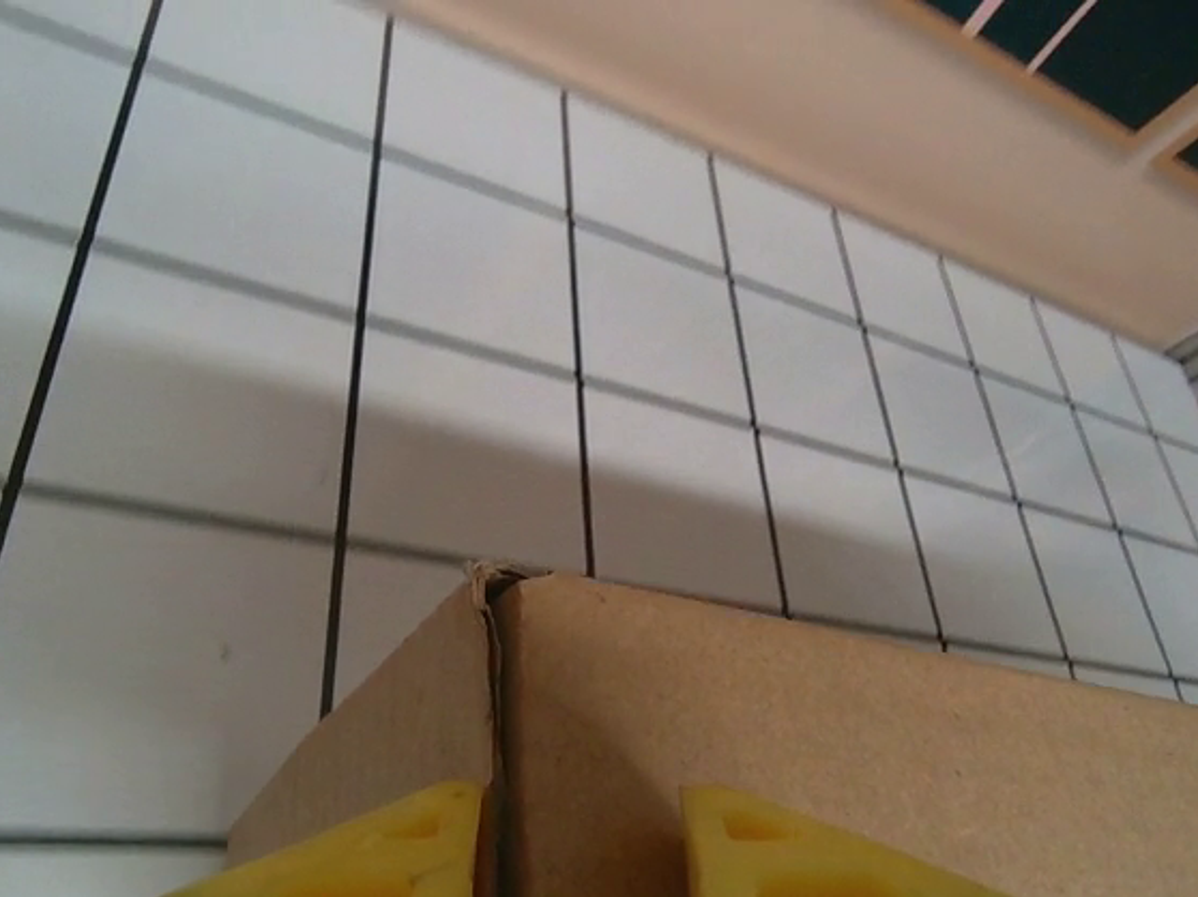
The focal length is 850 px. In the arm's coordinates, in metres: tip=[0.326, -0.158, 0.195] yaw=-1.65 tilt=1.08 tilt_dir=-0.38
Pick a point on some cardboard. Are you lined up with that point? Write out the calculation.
Cardboard: pixel (578, 696)
Where the gripper would land, going straight down: (579, 828)
Gap right in the image ≈ -0.001 m
Gap up in the image ≈ 0.015 m
Image right, in the arm's axes = (cos(yaw), sin(yaw)) = (cos(-1.65), sin(-1.65)) = (-0.079, -0.997)
Image up, in the arm's axes = (-sin(yaw), cos(yaw)) = (0.997, -0.079)
Move = gap right * image right + gap up * image up = -0.001 * (-0.079, -0.997) + 0.015 * (0.997, -0.079) = (0.015, 0.000) m
Goal = tip + move = (0.326, -0.158) + (0.015, 0.000) = (0.341, -0.158) m
Length of the move = sqrt(0.015^2 + 0.000^2) = 0.015 m
Lined up (within 0.02 m)? 0.015 < 0.02, so yes
